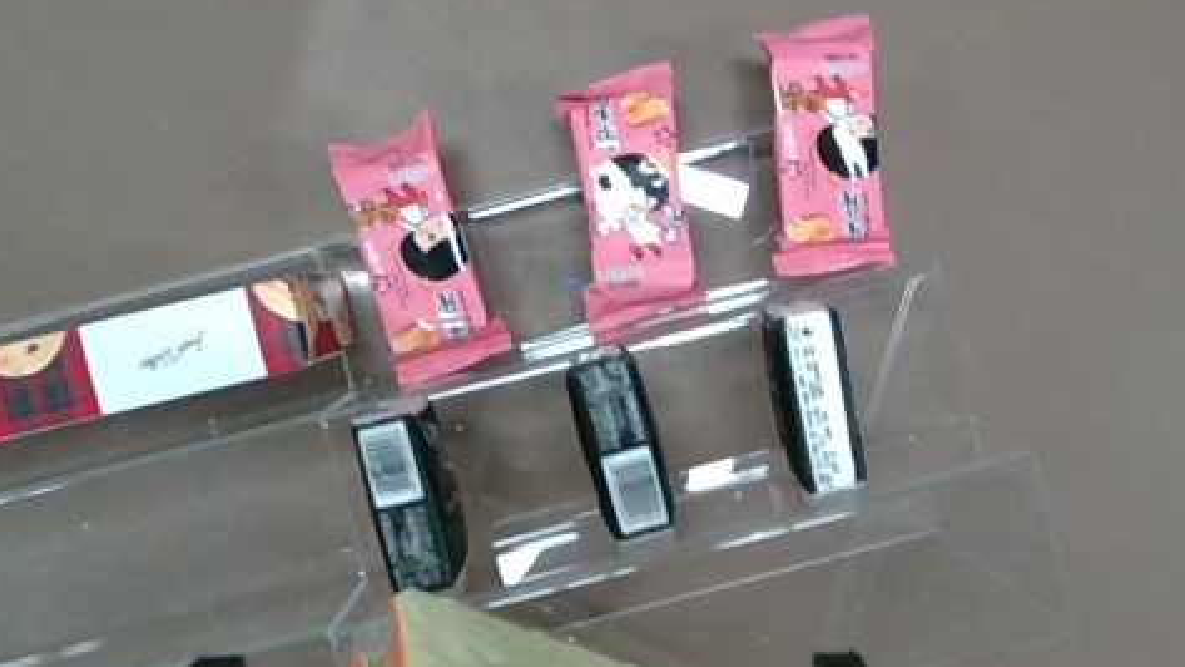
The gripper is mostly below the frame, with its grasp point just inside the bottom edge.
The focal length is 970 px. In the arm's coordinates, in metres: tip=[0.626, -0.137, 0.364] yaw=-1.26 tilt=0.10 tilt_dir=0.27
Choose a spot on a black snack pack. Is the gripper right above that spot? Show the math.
Black snack pack: pixel (615, 417)
Going straight down, the gripper lands at: (577, 447)
Gap right in the image ≈ 0.015 m
Gap up in the image ≈ 0.012 m
Image right, in the arm's axes = (cos(yaw), sin(yaw)) = (cos(-1.26), sin(-1.26)) = (0.306, -0.952)
Image up, in the arm's axes = (-sin(yaw), cos(yaw)) = (0.952, 0.306)
Move = gap right × image right + gap up × image up = 0.015 × (0.306, -0.952) + 0.012 × (0.952, 0.306) = (0.016, -0.011) m
Target = tip + move = (0.626, -0.137) + (0.016, -0.011) = (0.642, -0.148) m
Length of the move = √(0.016² + (-0.011)²) = 0.019 m
Lined up (within 0.02 m)? 0.019 < 0.02, so yes
